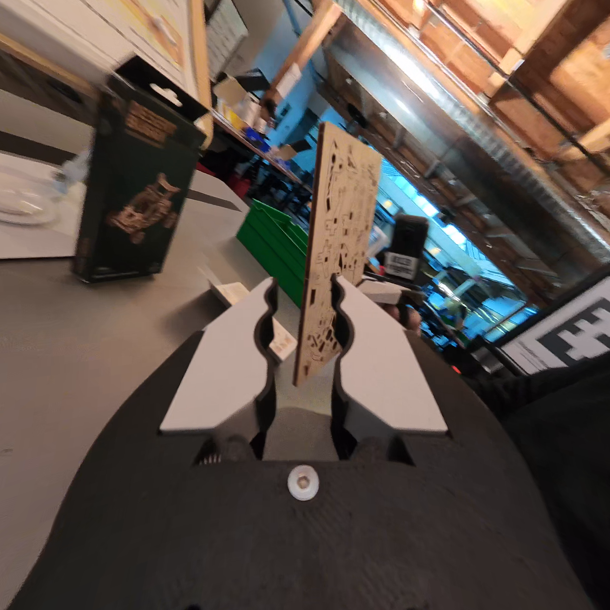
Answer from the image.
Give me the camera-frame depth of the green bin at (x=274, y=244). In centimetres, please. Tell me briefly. The depth is 60.6 centimeters.
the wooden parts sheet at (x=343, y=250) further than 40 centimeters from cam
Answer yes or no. No.
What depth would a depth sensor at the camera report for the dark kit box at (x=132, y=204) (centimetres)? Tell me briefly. 25.3 centimeters from the camera.
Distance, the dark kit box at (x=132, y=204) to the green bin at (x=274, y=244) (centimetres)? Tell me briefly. I get 36.9 centimeters.
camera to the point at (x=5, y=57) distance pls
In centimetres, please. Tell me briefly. About 191.3 centimeters from the camera.
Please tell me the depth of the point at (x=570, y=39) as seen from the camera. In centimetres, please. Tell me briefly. 245.6 centimeters from the camera.
